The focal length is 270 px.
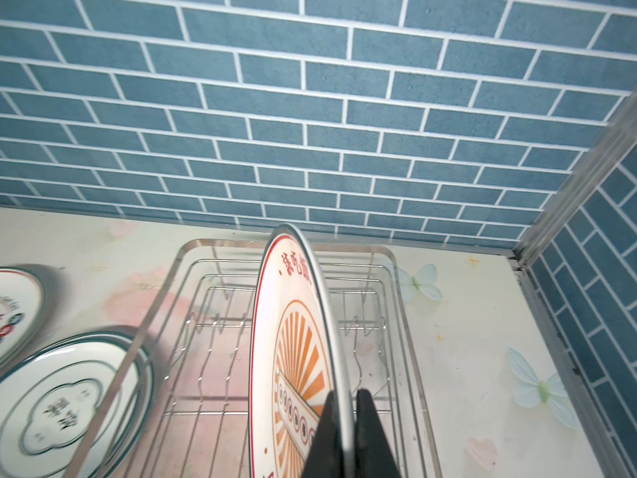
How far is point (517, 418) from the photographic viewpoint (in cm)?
34.3

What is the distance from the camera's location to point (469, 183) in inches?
19.08

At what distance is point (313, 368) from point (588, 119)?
21.67 inches

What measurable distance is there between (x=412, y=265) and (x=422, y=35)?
0.352m

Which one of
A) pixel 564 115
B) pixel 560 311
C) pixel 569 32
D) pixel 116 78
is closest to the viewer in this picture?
pixel 569 32

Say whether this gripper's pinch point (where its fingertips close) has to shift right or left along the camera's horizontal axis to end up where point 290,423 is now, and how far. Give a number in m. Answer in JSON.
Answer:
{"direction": "left", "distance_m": 0.024}

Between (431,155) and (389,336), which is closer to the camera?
(389,336)

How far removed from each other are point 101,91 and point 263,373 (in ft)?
1.596

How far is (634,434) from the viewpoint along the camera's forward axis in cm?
32.5

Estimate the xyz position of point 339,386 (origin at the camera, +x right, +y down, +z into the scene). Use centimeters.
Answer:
(0.6, 4.0, 7.5)

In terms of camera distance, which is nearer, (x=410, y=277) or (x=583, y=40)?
(x=583, y=40)

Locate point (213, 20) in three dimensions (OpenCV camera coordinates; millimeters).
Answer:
(-132, -262, 373)

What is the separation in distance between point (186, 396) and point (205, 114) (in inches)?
15.47

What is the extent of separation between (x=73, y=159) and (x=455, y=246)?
0.781m

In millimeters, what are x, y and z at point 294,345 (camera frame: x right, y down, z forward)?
(-13, 59, 159)

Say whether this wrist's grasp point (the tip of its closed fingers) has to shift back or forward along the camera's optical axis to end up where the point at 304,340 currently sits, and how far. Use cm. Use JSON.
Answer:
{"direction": "forward", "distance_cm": 5.0}

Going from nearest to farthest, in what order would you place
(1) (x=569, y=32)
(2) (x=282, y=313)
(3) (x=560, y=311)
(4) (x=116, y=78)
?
(2) (x=282, y=313) < (1) (x=569, y=32) < (4) (x=116, y=78) < (3) (x=560, y=311)

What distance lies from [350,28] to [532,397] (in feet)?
1.797

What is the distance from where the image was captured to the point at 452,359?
40.0 cm

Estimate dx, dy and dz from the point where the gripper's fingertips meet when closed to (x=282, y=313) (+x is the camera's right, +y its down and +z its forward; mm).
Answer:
(-33, -6, 96)

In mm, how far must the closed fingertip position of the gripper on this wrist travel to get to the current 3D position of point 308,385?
47

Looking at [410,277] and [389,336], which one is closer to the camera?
[389,336]

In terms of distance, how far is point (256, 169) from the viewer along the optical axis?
518 mm

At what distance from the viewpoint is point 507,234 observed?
1.825 feet

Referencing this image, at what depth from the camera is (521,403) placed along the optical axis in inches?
13.98

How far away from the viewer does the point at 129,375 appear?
1.211ft

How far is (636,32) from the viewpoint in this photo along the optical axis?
0.313 meters
